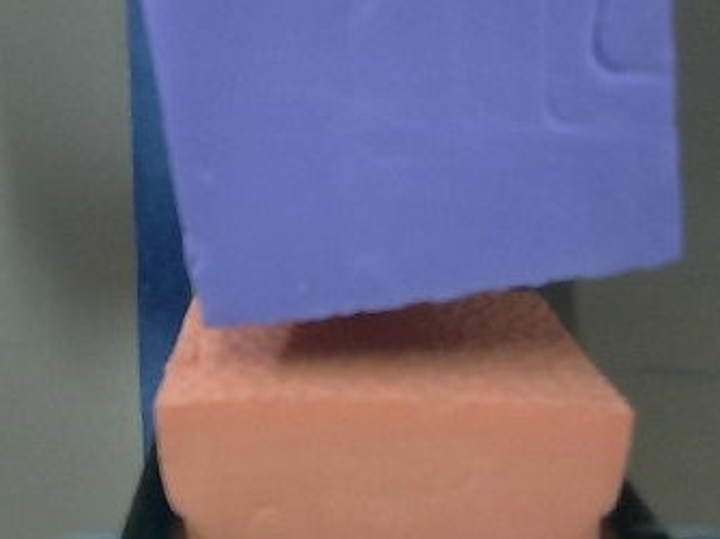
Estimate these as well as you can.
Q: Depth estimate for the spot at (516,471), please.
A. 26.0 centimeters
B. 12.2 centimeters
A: B. 12.2 centimeters
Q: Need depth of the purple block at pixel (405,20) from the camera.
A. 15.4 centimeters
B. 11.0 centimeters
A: B. 11.0 centimeters
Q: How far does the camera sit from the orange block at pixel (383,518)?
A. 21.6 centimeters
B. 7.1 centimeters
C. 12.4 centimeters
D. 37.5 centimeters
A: C. 12.4 centimeters
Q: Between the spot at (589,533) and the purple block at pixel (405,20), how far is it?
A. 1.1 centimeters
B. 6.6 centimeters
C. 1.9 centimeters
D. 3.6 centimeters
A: B. 6.6 centimeters
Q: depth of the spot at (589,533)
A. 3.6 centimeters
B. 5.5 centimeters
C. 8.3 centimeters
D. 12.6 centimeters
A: D. 12.6 centimeters
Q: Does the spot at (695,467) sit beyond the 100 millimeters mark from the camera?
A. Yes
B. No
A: A. Yes
